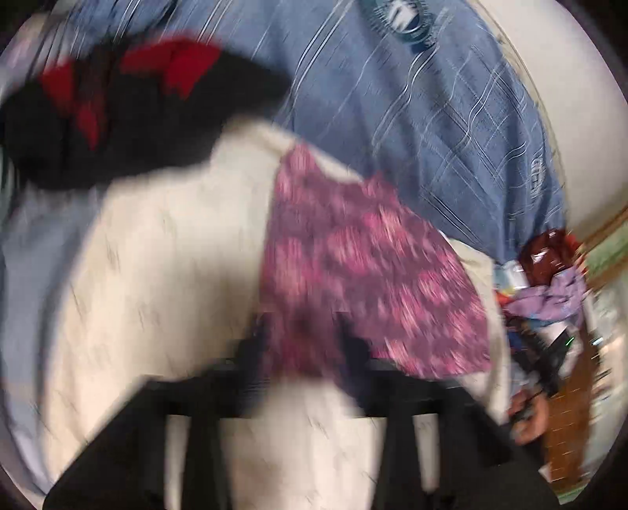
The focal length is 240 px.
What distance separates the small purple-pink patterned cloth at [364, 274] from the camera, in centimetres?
About 25.7 cm.
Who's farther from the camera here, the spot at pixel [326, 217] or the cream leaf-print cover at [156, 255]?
Probably the spot at pixel [326, 217].
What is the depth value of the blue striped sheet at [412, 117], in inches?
About 11.6 in.
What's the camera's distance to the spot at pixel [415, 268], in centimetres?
Depth: 31.9 cm.
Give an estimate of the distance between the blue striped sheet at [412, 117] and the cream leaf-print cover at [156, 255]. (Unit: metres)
Close to 0.372 m.
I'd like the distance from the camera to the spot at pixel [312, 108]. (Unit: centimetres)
The camera is 27.5 cm from the spot at pixel [312, 108].
